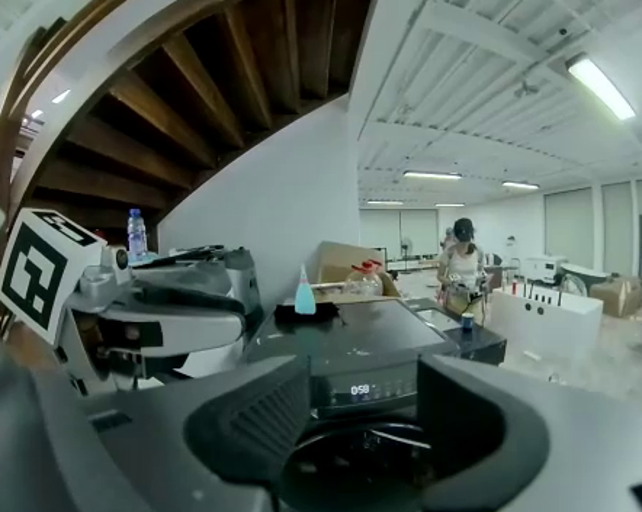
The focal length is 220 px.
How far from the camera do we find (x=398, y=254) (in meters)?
5.877

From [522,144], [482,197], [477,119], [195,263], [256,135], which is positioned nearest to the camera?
[195,263]

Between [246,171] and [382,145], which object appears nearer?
[246,171]

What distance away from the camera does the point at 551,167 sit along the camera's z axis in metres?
2.689

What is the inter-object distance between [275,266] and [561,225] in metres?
5.891

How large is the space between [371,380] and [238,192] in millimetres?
1761

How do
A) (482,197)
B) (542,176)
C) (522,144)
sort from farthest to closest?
(482,197), (542,176), (522,144)

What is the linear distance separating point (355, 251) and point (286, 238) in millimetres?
600

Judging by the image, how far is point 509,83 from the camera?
119.7 cm

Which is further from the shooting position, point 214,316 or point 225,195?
point 225,195

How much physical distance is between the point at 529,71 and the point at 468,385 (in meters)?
2.137

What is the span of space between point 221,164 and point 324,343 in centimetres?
171.6

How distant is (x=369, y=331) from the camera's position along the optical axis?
0.682 m

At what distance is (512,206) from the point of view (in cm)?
424.2

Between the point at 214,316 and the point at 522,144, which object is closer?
the point at 214,316

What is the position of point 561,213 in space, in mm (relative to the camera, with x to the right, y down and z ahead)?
(5348, -929, 3124)

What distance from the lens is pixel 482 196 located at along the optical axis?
190.78 inches

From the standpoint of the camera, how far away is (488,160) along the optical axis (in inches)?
120.83

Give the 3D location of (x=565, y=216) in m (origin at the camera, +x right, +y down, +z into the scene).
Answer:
(5.336, -0.842, 3.006)

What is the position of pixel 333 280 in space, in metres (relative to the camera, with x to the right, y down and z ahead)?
(0.094, 0.193, 1.717)

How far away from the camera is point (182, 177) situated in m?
1.569

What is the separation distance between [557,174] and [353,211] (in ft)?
15.247

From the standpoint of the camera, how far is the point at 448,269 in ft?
5.700
